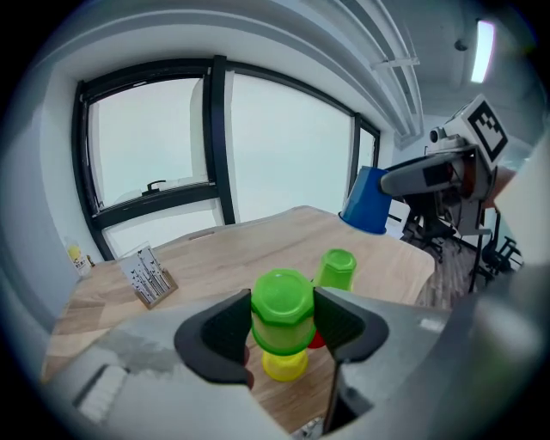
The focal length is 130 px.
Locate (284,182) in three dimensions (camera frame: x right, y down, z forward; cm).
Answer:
(4.5, -35.8, 109.8)

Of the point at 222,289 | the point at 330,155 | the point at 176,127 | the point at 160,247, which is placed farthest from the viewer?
the point at 330,155

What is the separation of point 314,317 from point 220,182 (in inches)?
32.63

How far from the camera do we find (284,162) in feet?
3.373

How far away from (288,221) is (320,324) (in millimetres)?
587

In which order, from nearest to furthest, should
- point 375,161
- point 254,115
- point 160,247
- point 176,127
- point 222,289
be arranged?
point 222,289, point 160,247, point 176,127, point 254,115, point 375,161

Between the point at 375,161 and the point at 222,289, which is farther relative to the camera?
the point at 375,161

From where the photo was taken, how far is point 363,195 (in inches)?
5.41

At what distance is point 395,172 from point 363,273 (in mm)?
318

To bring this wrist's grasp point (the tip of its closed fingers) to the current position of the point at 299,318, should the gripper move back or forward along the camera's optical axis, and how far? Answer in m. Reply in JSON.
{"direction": "back", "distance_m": 0.034}

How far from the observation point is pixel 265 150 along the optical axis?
2.997 ft

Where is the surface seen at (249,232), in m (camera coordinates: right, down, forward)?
(-0.128, 0.039, 0.558)

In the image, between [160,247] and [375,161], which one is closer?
[160,247]

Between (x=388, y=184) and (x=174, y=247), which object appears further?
(x=174, y=247)

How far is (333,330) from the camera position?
0.202ft

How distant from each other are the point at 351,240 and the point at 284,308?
49.4 centimetres

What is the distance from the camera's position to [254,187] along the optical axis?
0.977 m

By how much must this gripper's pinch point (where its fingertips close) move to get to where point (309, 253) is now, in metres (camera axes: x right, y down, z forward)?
(0.095, 0.045, 0.310)

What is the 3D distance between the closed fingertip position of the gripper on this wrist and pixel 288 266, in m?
0.268

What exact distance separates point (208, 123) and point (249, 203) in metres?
0.619

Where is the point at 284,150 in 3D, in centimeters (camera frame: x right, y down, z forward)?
(4.9, -60.6, 99.1)

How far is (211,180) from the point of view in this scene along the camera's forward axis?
0.737 m

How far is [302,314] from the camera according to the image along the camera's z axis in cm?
7.8

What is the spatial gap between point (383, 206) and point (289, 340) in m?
0.169

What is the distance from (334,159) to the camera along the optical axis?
4.347ft

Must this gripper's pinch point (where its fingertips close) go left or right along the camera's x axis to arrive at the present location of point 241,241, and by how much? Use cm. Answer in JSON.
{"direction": "left", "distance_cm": 15.2}

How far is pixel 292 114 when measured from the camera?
0.896 metres
